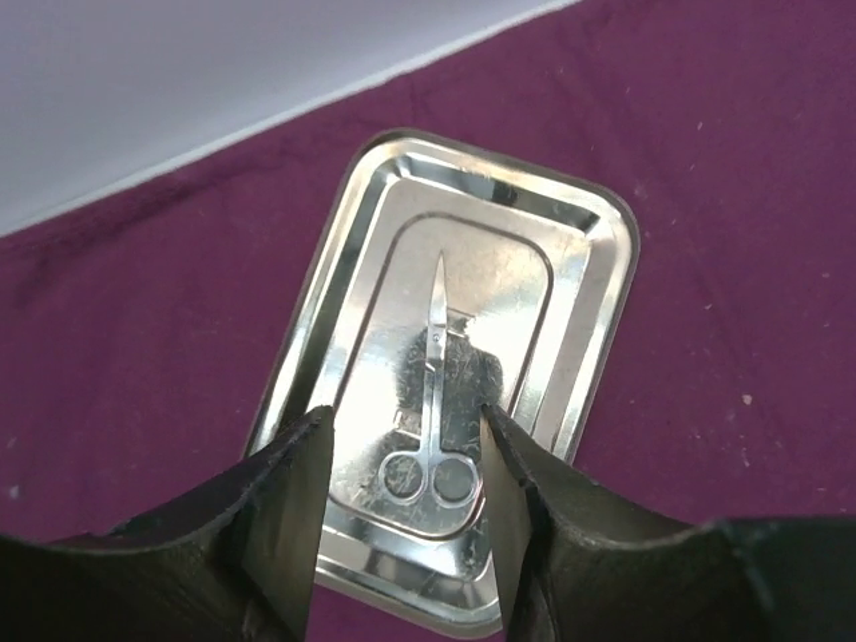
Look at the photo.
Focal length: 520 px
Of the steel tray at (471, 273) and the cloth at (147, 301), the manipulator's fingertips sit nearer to the steel tray.
